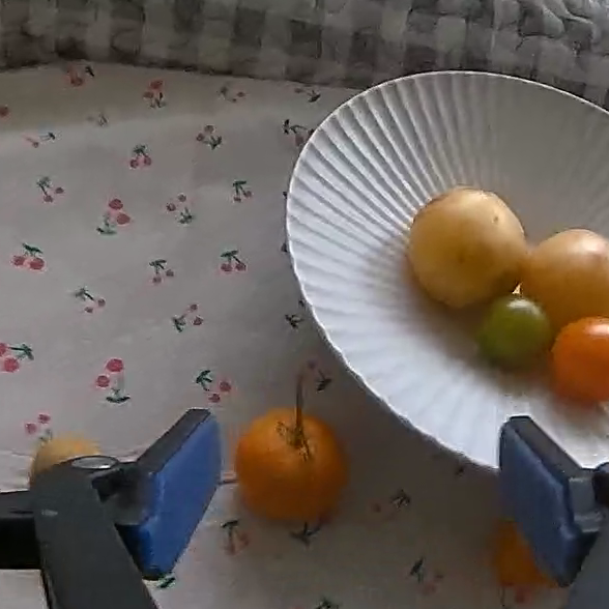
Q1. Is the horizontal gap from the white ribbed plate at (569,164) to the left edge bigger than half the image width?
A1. Yes

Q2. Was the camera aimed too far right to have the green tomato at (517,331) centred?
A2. No

